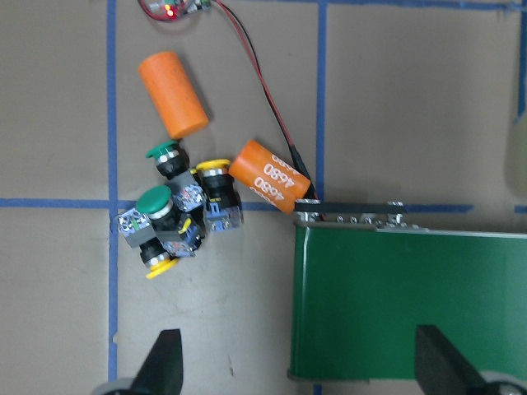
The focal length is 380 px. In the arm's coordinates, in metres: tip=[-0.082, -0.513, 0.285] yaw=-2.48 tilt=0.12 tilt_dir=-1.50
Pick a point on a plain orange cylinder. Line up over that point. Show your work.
Plain orange cylinder: at (161, 72)
Where the gripper would land: (262, 244)
Offset right in the picture ≈ -0.102 m
Offset up in the picture ≈ 0.187 m
Picture right, in the arm's axes = (cos(yaw), sin(yaw)) = (cos(-2.48), sin(-2.48)) = (-0.789, -0.614)
Picture up, in the arm's axes = (-sin(yaw), cos(yaw)) = (0.614, -0.789)
Move = offset right × picture right + offset up × picture up = -0.102 × (-0.789, -0.614) + 0.187 × (0.614, -0.789) = (0.195, -0.085) m
Goal = tip + move = (-0.082, -0.513) + (0.195, -0.085) = (0.113, -0.598) m
Distance to move = √(0.195² + (-0.085)²) = 0.213 m
Lined up before moving (within 0.02 m)? 0.213 ≥ 0.02, so no
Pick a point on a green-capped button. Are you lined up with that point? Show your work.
Green-capped button: at (154, 199)
Where the gripper would land: (262, 244)
Offset right in the picture ≈ -0.110 m
Offset up in the picture ≈ 0.056 m
Picture right, in the arm's axes = (cos(yaw), sin(yaw)) = (cos(-2.48), sin(-2.48)) = (-0.789, -0.614)
Picture up, in the arm's axes = (-sin(yaw), cos(yaw)) = (0.614, -0.789)
Move = offset right × picture right + offset up × picture up = -0.110 × (-0.789, -0.614) + 0.056 × (0.614, -0.789) = (0.121, 0.023) m
Goal = tip + move = (-0.082, -0.513) + (0.121, 0.023) = (0.039, -0.490) m
Distance to move = √(0.121² + 0.023²) = 0.123 m
Lined up (within 0.02 m)? 0.123 ≥ 0.02, so no
